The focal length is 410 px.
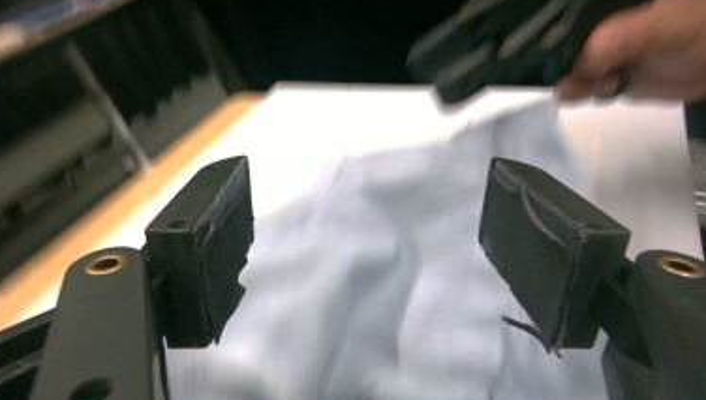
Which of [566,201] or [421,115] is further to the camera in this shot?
[421,115]

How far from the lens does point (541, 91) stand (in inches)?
18.75

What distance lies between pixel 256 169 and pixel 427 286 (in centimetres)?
25.8

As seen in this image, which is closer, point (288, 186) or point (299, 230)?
point (299, 230)

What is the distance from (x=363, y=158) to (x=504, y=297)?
215mm

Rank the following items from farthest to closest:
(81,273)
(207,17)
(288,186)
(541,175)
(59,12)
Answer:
(207,17), (59,12), (288,186), (541,175), (81,273)

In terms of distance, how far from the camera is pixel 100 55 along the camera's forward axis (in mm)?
1968

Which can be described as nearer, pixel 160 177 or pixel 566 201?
pixel 566 201

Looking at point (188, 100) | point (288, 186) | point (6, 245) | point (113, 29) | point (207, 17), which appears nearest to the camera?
point (288, 186)

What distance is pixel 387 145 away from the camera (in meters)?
0.457

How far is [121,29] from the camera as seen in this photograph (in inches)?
80.08

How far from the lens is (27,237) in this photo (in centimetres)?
163.5

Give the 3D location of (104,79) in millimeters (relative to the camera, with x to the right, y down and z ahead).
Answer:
(-1254, -605, 2001)

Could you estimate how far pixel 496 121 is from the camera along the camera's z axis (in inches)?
16.75

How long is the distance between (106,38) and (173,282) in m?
2.386

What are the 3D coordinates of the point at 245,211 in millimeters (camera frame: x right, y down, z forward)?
(-27, 3, 103)

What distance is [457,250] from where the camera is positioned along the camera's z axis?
32.7cm

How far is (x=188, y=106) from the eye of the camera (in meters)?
2.315

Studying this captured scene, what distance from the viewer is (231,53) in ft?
4.628

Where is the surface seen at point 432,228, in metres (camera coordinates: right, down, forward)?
(0.068, 0.024, 0.351)

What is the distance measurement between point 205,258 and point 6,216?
2.233 m

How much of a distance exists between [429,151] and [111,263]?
376mm

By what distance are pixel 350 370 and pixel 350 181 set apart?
0.197 m
